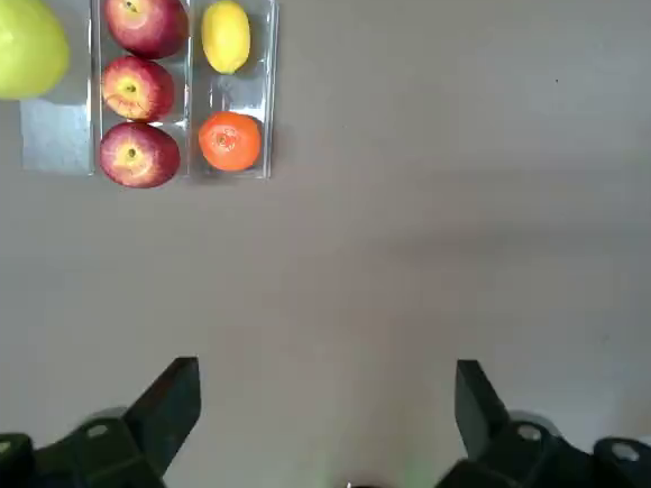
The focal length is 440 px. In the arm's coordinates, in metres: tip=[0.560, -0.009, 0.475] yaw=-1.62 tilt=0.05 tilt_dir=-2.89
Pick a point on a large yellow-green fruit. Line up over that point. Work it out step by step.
Large yellow-green fruit: at (25, 40)
Going straight down, the gripper lands at: (348, 204)
Error right in the picture ≈ -0.285 m
Error up in the picture ≈ 0.177 m
Picture right, in the arm's axes = (cos(yaw), sin(yaw)) = (cos(-1.62), sin(-1.62)) = (-0.049, -0.999)
Picture up, in the arm's axes = (-sin(yaw), cos(yaw)) = (0.999, -0.049)
Move = error right × picture right + error up × picture up = -0.285 × (-0.049, -0.999) + 0.177 × (0.999, -0.049) = (0.191, 0.276) m
New position = tip + move = (0.560, -0.009) + (0.191, 0.276) = (0.751, 0.267) m
Distance to move = √(0.191² + 0.276²) = 0.336 m
Already lined up (within 0.02 m)? 0.336 ≥ 0.02, so no
